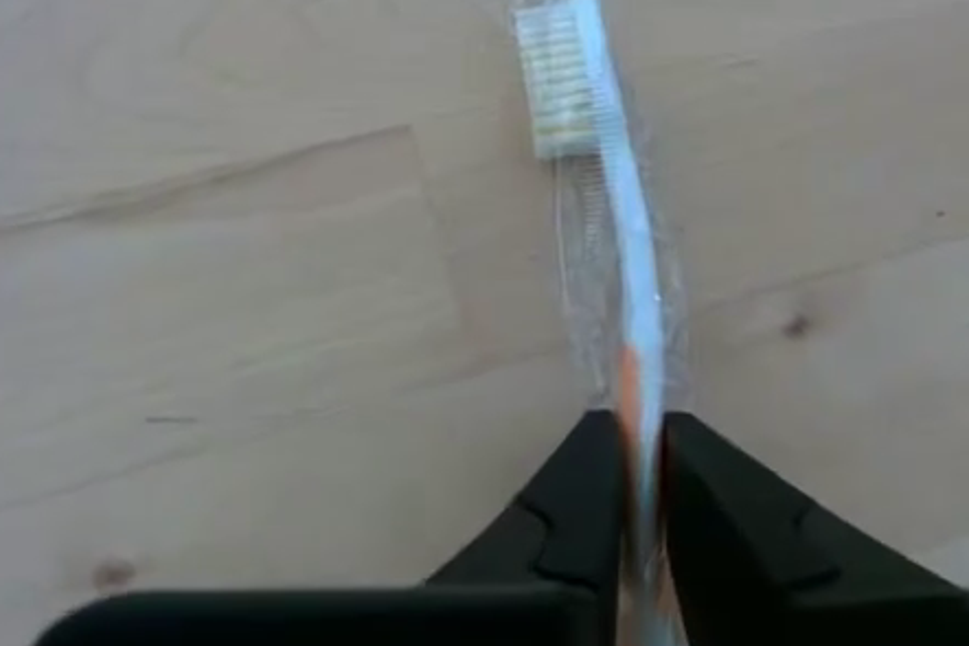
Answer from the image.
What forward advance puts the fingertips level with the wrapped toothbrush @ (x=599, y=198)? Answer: 7mm
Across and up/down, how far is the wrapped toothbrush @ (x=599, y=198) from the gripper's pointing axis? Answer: 6mm left, then 36mm up
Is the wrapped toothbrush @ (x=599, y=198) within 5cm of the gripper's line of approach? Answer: yes
